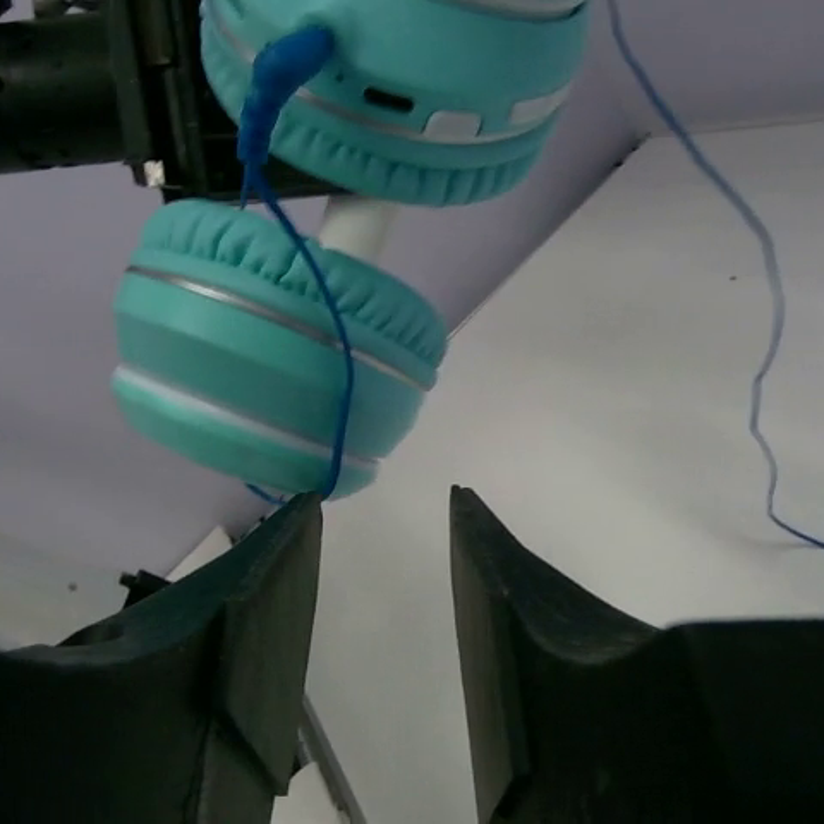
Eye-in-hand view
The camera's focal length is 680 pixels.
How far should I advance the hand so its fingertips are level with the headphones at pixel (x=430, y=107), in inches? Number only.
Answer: 1.5
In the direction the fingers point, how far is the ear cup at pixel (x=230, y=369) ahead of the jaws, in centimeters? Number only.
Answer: 1.1
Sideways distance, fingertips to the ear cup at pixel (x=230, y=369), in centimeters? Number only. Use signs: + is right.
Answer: -2.9
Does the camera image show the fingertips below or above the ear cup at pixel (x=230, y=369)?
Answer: below
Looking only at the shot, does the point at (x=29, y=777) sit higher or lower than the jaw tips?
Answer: lower
